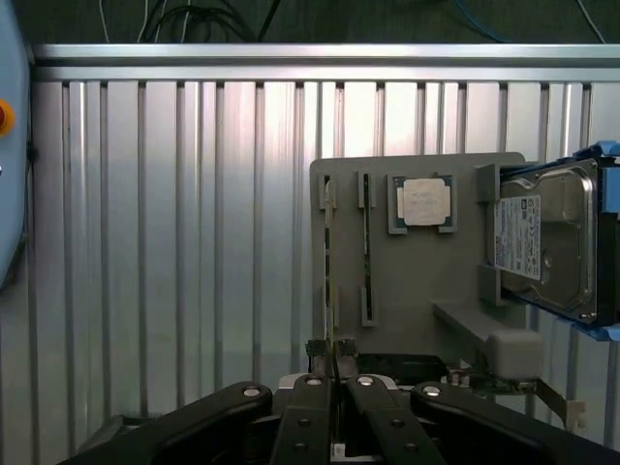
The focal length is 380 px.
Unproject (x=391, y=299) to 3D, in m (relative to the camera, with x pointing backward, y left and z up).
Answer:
(-0.371, -0.081, -0.061)

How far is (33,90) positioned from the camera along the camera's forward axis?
0.385m

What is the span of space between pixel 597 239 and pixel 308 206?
23.5cm

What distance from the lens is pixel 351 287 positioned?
371 millimetres

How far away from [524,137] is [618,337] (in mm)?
223

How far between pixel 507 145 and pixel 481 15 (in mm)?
1077

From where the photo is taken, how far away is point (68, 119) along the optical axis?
389 millimetres

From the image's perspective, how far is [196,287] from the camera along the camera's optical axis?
388mm

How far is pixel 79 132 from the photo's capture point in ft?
1.269

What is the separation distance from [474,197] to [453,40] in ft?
3.461

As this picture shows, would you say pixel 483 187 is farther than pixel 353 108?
No

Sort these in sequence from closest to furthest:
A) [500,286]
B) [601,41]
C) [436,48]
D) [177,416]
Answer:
1. [177,416]
2. [500,286]
3. [436,48]
4. [601,41]

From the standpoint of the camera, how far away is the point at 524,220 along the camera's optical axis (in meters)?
0.288

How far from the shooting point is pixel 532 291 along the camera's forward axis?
0.941 feet

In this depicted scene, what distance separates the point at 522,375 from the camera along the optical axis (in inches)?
9.24

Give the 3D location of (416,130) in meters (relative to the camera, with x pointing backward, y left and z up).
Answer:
(-0.373, -0.105, 0.105)

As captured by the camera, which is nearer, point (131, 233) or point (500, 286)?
point (500, 286)

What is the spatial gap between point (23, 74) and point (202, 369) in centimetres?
33.2

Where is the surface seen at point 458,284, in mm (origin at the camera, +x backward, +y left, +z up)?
(-368, -145, -45)

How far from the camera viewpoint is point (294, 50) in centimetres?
37.2

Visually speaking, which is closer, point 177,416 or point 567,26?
point 177,416

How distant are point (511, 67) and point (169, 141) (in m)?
0.349

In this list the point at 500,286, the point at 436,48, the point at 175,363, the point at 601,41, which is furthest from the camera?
the point at 601,41
